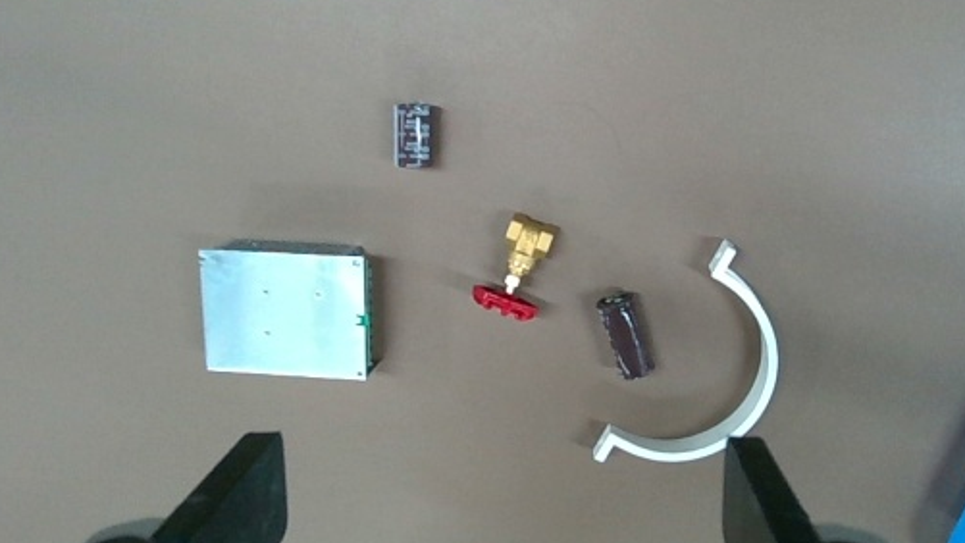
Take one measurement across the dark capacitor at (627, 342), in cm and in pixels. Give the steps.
True size ≈ 6.5 cm
Opposite edges: (614, 295), (637, 377)
Size in the image = √((637 − 614)² + (377 − 295)²) = 85 px
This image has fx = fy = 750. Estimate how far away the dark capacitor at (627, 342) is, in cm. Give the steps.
Distance = focal length × true size ÷ size in the image = 750 × 6.5 ÷ 85 = 57.4 cm
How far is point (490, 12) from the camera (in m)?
0.556
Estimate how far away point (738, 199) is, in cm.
56.5
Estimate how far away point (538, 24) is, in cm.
55.5
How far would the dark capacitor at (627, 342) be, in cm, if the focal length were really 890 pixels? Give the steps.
Distance = focal length × true size ÷ size in the image = 890 × 6.5 ÷ 85 = 68.1 cm
